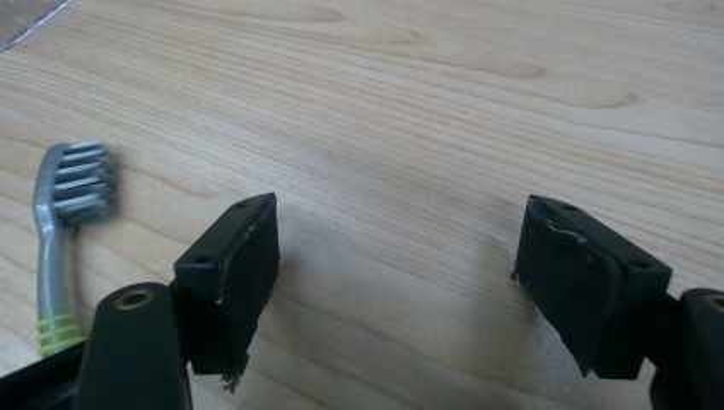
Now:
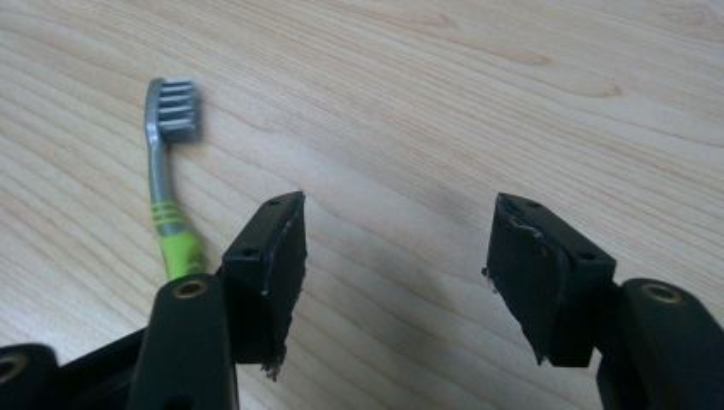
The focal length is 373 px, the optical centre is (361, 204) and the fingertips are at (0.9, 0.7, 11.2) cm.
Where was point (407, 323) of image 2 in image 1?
out of view
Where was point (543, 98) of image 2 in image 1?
[545, 116]
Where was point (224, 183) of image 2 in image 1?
[148, 273]
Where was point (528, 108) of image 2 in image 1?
[528, 131]
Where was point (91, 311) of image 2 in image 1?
out of view
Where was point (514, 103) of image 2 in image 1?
[511, 126]
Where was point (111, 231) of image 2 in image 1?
out of view
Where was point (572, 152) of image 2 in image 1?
[593, 181]
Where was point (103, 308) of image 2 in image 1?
out of view
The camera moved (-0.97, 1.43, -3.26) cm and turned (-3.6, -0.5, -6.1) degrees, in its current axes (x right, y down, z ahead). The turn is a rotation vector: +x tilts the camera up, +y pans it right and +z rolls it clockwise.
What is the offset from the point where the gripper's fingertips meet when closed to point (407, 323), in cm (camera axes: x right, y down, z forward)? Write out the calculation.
In image 1: out of view, so can't triangulate
Depth by eye ~ 12.0 cm
Right of the camera = (x - centre x) * depth / focal length = (407 - 361) * 12.0 / 373 = 1.5 cm
Down from the camera = (y - centre y) * depth / focal length = (323 - 204) * 12.0 / 373 = 3.8 cm
Offset = (right, down, depth) - fingertips = (1.5, 3.8, 12.0) - (0.9, 0.7, 11.2) = (0.6, 3.1, 0.8) cm
Between the fingers? no
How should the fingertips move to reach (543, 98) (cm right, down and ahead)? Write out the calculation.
In image 1: (545, 116)
Lens distortion: small
Corrected for the turn = (545, 116) rotated by (3.6, 0.5, 6.1) degrees = (562, 111)
Parallax in x = 562 - 543 = 19 px
Pixels from centre = 562 - 361 = 201 px
Depth = (focal length * move right - pixels from centre * move ahead) / parallax = (373 * (-0.97) - 201 * (-3.26)) / 19 = (-361.81 - (-655.26)) / 19 = 293.45 / 19 = 15.4 cm
Right of the camera = (x - centre x) * depth / focal length = (543 - 361) * 15.4 / 373 = 7.5 cm
Down from the camera = (y - centre y) * depth / focal length = (98 - 204) * 15.4 / 373 = -4.4 cm
Offset = (right, down, depth) - fingertips = (7.5, -4.4, 15.4) - (0.9, 0.7, 11.2) = (6.6, -5.1, 4.2) cm
Between the fingers? no
